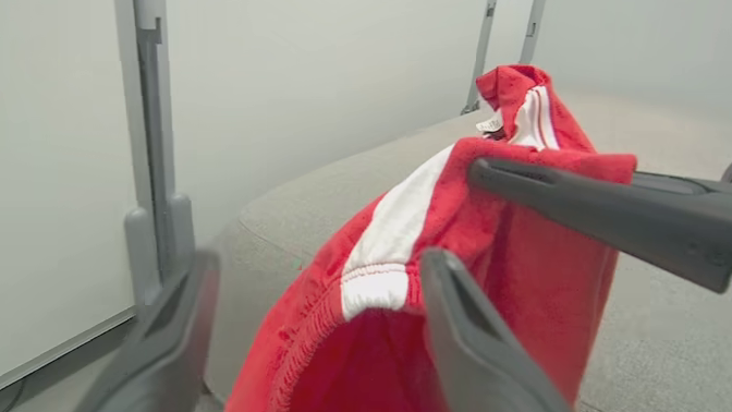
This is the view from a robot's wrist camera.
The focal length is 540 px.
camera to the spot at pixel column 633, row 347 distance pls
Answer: 390mm
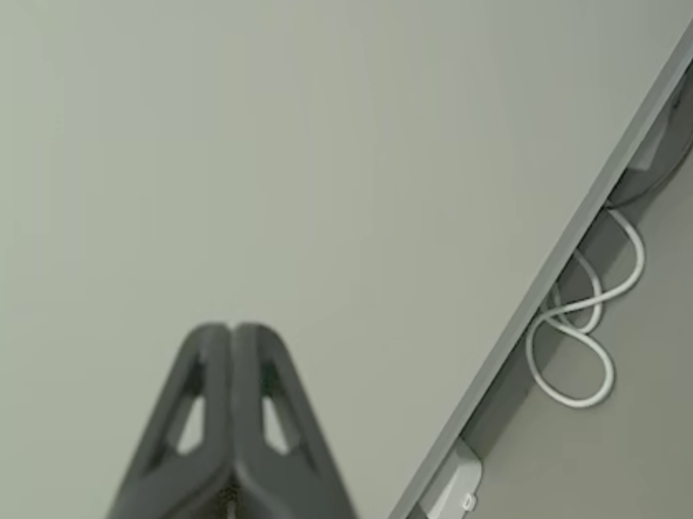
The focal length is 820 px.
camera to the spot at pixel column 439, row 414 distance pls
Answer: 921mm
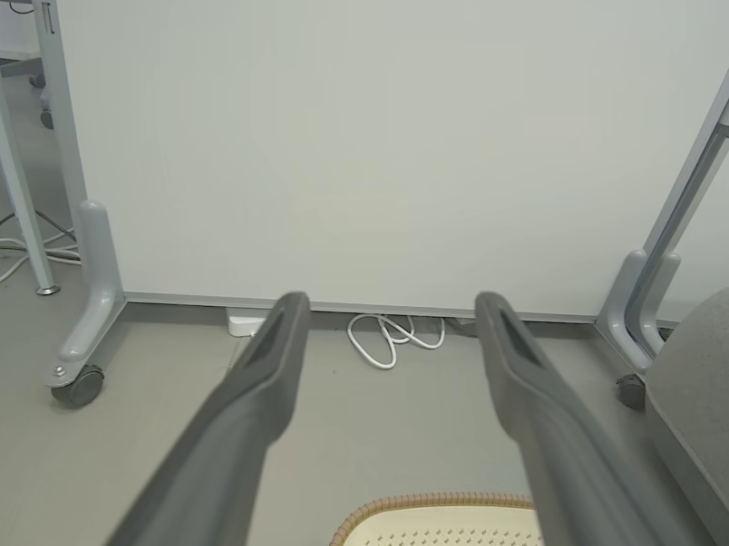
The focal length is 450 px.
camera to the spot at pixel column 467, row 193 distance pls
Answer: 725mm
